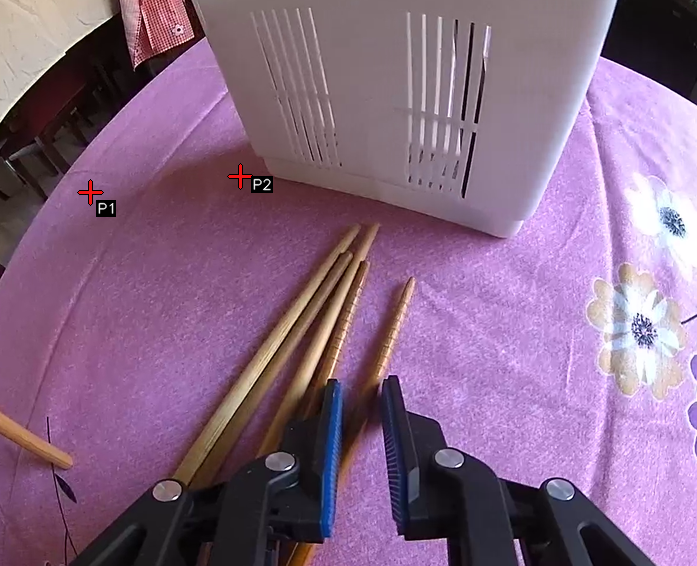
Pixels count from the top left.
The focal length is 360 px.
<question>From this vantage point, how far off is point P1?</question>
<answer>Roughly 21.2 cm.</answer>
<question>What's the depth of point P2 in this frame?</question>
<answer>Roughly 19.0 cm.</answer>
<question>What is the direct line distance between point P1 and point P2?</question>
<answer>Roughly 13.2 cm.</answer>
